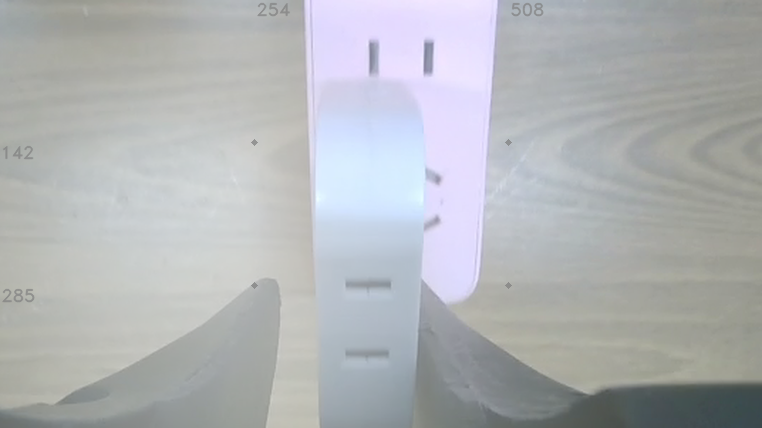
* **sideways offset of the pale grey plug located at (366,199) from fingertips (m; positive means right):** 0.006
